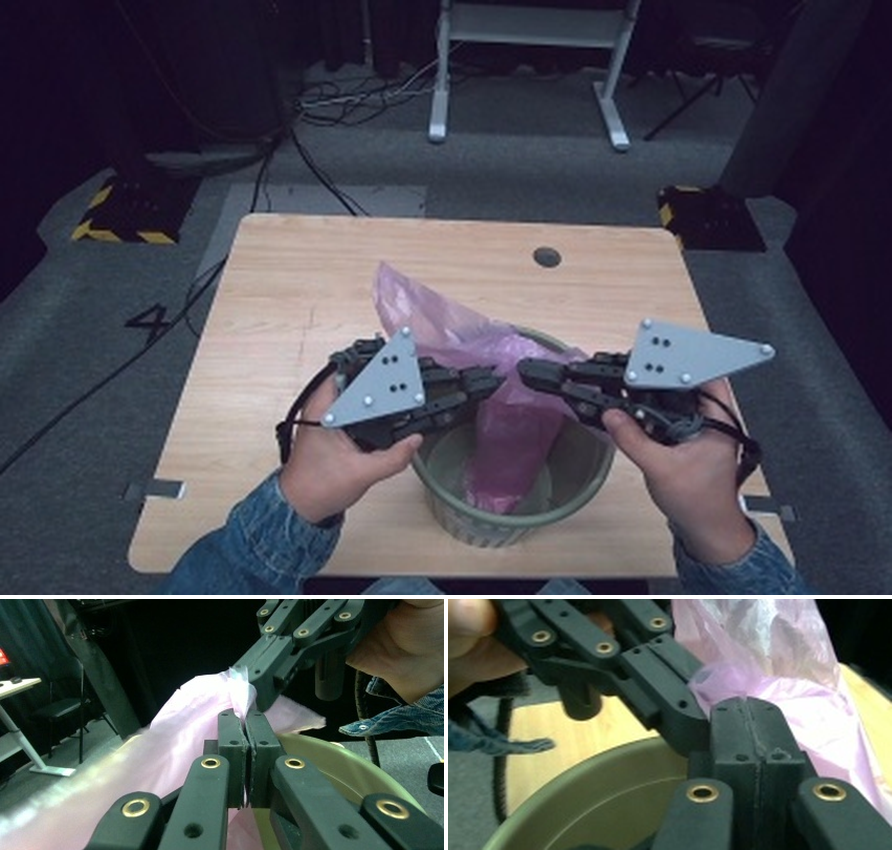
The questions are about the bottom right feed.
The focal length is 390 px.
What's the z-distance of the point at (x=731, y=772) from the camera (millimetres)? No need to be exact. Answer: approx. 76 millimeters
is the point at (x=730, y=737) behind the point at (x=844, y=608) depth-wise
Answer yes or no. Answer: no
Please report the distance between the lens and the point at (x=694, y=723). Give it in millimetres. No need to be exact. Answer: approx. 114 millimeters
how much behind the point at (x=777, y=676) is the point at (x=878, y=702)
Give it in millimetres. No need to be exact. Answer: approx. 493 millimeters
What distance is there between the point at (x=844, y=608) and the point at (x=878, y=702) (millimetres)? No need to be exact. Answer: approx. 1092 millimeters
